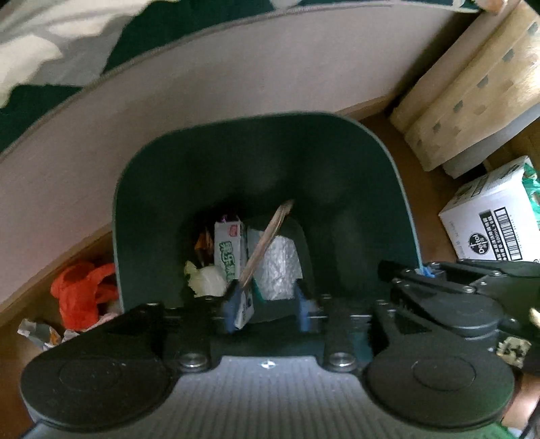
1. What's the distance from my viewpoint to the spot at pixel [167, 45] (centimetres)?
Approx. 14.4 cm.
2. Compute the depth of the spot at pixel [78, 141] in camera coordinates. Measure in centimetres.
Approx. 16.9 cm.
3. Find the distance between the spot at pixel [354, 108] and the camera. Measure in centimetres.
Approx. 50.3 cm.
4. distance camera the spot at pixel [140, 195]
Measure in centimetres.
Approx. 22.9 cm.
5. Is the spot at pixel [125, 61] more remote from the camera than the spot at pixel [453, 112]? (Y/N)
N.
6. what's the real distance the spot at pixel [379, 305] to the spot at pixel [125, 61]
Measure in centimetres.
Approx. 21.3 cm.
